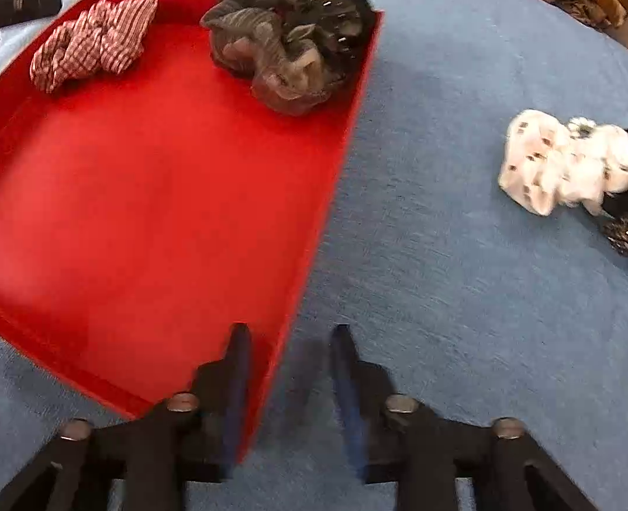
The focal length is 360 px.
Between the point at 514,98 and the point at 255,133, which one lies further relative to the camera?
the point at 514,98

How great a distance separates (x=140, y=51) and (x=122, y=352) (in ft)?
0.593

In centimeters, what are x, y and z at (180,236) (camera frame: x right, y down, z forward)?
(-5.8, -0.8, 14.9)

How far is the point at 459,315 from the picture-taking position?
147mm

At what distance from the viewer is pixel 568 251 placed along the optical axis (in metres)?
0.164

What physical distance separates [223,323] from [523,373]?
0.438 feet

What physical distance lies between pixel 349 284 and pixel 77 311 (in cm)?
12.0

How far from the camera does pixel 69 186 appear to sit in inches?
6.12

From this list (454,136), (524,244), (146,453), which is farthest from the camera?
(454,136)

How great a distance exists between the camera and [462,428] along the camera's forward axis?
0.072 m

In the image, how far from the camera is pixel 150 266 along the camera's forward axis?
0.470 feet

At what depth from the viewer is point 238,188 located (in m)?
0.161

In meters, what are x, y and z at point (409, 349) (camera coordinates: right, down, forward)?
(0.039, 0.038, 0.140)

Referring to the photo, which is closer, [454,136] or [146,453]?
[146,453]

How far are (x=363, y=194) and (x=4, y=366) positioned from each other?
0.644ft

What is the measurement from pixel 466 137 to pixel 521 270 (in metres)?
0.083

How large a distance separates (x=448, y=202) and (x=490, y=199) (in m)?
0.026

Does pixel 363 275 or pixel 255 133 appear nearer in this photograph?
pixel 363 275

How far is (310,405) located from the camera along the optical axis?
12.9 centimetres

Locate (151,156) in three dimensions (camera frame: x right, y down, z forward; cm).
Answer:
(-8.2, -5.0, 16.5)

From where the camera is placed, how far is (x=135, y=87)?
0.606 feet

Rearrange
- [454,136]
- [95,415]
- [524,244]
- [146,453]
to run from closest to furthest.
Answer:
[146,453] < [95,415] < [524,244] < [454,136]

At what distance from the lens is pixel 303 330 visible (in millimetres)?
141
